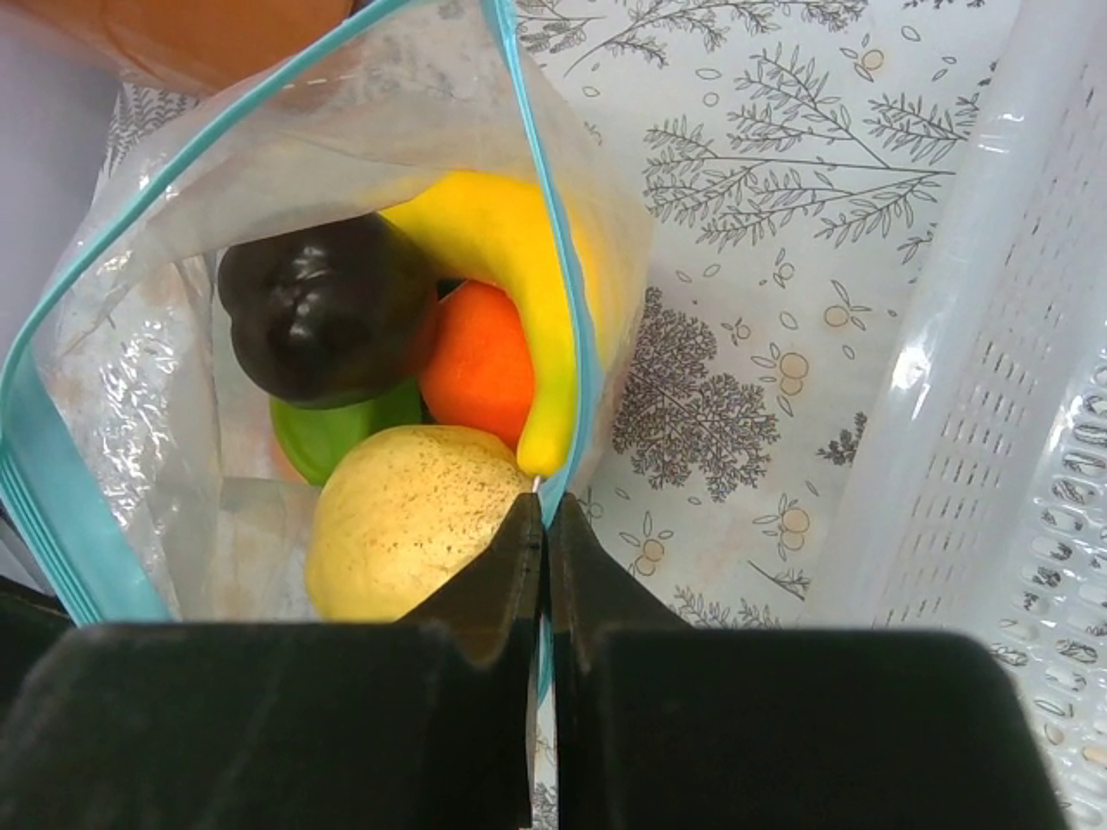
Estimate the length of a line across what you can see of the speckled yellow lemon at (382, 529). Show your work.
Real size ≈ 6.7 cm
Edges: (309, 592), (493, 436)
Size in the image = √((493 - 309)² + (592 - 436)²) = 241 px
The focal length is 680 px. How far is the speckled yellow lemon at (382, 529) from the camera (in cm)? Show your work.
Depth = focal length · real size / size in the image = 680 · 6.7 / 241 = 18.9 cm
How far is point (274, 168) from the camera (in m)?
0.195
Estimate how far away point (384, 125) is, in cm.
20.0
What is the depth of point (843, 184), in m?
0.256
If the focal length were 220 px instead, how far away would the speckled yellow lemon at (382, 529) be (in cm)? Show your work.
Depth = focal length · real size / size in the image = 220 · 6.7 / 241 = 6.1 cm
